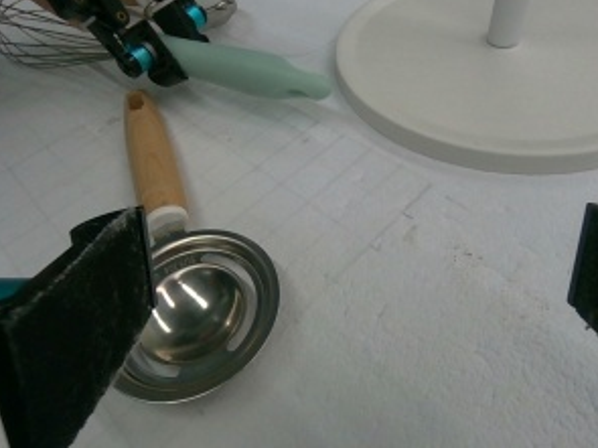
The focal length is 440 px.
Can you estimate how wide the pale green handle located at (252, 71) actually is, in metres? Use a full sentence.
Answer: The estimated width of the pale green handle located at (252, 71) is 0.023 m.
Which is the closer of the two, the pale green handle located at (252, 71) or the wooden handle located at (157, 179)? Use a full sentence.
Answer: Of the pale green handle located at (252, 71) and the wooden handle located at (157, 179), the one in front from the camera's view is the wooden handle.
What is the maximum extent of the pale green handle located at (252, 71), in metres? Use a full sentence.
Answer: Taking its longest dimension, the pale green handle located at (252, 71) measures about 0.093 m.
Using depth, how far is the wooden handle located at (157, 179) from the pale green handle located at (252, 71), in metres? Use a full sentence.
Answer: The segment joining the wooden handle located at (157, 179) and the pale green handle located at (252, 71) has a length of 0.084 m.
